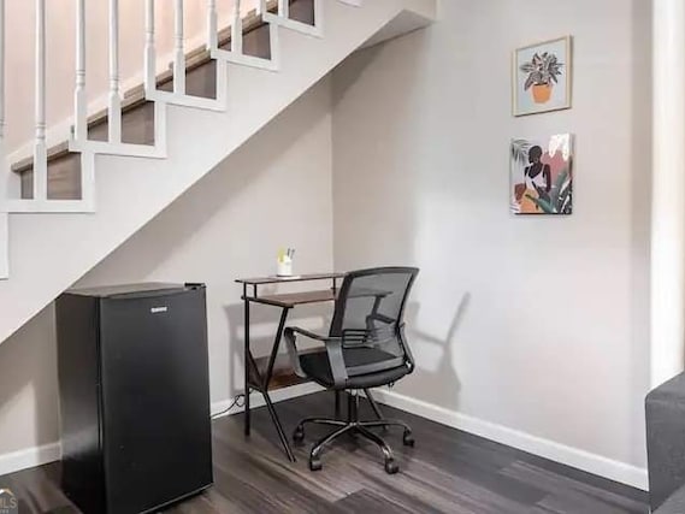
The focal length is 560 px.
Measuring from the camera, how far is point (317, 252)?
398cm

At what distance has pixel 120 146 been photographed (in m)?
2.12

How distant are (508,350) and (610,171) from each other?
1032mm

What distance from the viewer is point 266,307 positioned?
3680mm

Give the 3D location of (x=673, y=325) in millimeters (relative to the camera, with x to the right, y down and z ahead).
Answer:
(1275, 265, 2212)

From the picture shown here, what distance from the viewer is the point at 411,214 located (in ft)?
11.4

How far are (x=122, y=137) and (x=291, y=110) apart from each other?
163cm

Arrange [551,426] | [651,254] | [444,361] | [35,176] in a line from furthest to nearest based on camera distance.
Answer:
[444,361] > [551,426] > [651,254] > [35,176]

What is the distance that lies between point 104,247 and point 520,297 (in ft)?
6.60

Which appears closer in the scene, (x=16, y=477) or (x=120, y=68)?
(x=16, y=477)

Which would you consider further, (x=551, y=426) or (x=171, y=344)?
(x=551, y=426)

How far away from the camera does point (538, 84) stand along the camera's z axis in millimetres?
2795

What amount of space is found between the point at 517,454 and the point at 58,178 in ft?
8.17

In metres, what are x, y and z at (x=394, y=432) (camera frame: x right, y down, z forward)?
(0.29, 1.00, 3.21)

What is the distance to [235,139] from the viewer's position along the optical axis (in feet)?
8.11

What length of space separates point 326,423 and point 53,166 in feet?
5.93

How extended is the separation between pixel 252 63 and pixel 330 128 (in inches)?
60.1

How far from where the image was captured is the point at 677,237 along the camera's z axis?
220 centimetres

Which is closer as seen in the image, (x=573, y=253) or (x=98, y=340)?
(x=98, y=340)

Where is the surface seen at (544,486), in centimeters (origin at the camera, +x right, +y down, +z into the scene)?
(89, 102, 253)

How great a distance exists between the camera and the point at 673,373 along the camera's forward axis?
2.24 meters

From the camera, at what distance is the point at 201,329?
8.00 feet

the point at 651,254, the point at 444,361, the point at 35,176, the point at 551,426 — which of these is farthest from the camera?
the point at 444,361
